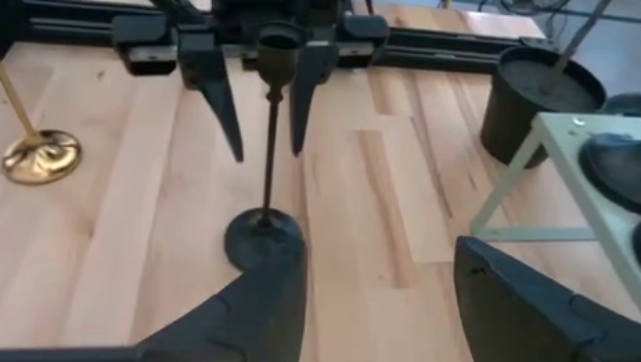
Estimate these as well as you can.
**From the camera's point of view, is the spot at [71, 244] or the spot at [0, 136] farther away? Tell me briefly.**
Probably the spot at [0, 136].

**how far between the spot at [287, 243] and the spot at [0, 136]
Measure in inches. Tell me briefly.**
Around 11.9 in, point to point.

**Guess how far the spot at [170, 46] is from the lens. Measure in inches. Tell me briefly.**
That's 11.6 in.

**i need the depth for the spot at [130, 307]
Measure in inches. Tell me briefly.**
About 13.8 in.

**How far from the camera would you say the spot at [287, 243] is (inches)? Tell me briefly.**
About 15.5 in.

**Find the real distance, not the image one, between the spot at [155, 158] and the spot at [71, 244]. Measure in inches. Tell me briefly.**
Best guess: 4.4 in.

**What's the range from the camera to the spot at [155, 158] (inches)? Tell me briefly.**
Estimated at 17.8 in.

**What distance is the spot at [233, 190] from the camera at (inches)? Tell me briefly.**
Roughly 17.2 in.

